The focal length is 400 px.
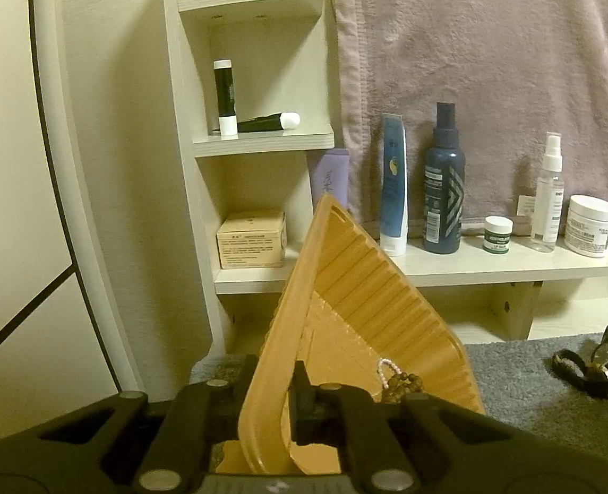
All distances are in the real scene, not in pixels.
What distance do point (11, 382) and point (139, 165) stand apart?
0.868ft

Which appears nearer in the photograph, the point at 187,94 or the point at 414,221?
the point at 187,94

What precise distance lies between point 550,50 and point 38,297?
0.59 metres

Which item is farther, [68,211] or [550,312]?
[550,312]

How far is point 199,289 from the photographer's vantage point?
1.520 ft

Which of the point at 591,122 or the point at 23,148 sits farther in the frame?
the point at 591,122

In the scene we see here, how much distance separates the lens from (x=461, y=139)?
1.196 feet

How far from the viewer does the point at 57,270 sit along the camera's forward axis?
348 millimetres

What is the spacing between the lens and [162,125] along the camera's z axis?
1.276 ft

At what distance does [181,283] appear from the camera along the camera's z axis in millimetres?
460

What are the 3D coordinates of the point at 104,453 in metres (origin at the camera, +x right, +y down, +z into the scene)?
(-0.038, 0.040, 0.061)

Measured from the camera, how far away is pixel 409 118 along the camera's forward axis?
360mm

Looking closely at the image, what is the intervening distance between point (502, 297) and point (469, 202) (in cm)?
13.8

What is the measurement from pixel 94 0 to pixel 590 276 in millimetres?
627

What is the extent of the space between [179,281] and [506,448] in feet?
1.44

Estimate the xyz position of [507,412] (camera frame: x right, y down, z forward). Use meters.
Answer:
(0.206, 0.160, 0.329)

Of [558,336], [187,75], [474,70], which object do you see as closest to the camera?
[187,75]

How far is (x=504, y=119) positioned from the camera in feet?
1.16

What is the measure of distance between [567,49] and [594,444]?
16.03 inches

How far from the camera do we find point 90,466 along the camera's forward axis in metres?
0.06

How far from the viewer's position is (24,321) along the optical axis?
0.971 feet

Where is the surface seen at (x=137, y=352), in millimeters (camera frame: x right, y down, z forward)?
(-225, 141, 484)

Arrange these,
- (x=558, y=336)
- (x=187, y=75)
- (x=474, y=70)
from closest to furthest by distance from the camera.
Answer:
(x=187, y=75) → (x=474, y=70) → (x=558, y=336)
